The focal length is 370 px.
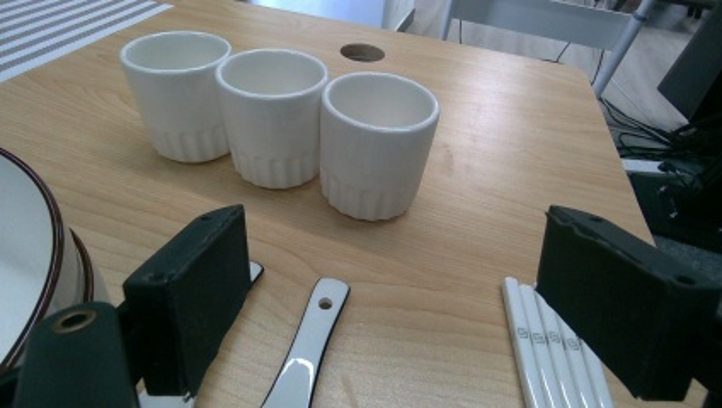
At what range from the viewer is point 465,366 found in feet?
0.55

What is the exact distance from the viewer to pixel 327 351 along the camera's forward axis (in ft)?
0.55

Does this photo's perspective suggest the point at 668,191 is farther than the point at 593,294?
Yes

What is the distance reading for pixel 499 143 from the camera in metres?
0.30

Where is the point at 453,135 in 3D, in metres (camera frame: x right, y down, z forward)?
(0.077, -0.056, 0.305)

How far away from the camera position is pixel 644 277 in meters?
0.07

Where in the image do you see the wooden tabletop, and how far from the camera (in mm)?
(477,153), 288 mm

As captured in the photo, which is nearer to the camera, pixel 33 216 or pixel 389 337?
pixel 33 216

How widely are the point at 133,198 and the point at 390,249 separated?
0.16 metres

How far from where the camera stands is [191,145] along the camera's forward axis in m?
0.23

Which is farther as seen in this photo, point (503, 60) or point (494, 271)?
point (503, 60)

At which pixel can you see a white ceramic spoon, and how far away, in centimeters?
(309, 357), 15.3 centimeters

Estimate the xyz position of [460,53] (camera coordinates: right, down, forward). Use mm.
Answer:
(117, -174, 430)

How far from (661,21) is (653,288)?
3666mm

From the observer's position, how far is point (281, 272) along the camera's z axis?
195mm

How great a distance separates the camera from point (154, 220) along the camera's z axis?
8.36 inches

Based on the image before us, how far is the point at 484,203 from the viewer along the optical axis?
24.9cm

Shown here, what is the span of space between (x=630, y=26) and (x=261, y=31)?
161.3 cm

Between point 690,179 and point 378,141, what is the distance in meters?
1.57
